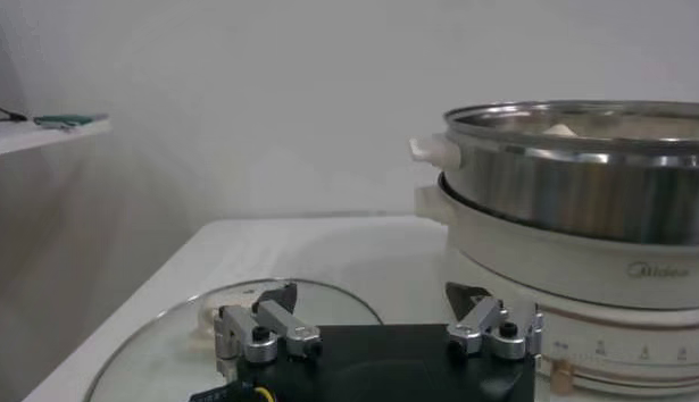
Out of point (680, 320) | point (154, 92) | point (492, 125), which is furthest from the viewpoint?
point (154, 92)

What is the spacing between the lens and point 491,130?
11.97 inches

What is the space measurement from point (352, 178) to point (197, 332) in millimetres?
410

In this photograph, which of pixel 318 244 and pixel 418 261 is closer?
pixel 418 261

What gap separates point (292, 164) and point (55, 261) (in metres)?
0.569

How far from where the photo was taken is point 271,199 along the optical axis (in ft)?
2.386

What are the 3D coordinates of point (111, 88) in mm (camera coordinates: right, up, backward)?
(-428, 204, -673)

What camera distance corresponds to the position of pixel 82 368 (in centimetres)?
37.4

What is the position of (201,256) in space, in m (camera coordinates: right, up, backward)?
(-0.235, -0.088, -0.595)

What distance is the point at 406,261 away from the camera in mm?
552

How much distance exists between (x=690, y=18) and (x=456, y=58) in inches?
14.58

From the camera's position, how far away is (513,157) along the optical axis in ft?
0.953

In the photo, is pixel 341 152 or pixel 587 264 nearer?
pixel 587 264

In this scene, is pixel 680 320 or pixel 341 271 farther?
pixel 341 271

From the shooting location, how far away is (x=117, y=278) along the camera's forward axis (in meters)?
0.806

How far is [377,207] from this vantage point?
0.721m

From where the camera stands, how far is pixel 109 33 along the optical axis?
25.28 inches

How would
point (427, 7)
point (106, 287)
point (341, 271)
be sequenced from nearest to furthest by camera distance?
point (341, 271)
point (427, 7)
point (106, 287)

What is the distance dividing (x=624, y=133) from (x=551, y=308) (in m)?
0.277

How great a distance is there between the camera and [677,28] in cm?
59.3

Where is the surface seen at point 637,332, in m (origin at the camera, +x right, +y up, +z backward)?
(0.221, -0.101, -0.281)

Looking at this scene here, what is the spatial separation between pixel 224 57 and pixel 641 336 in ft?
2.204

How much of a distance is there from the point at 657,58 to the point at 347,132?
1.749ft
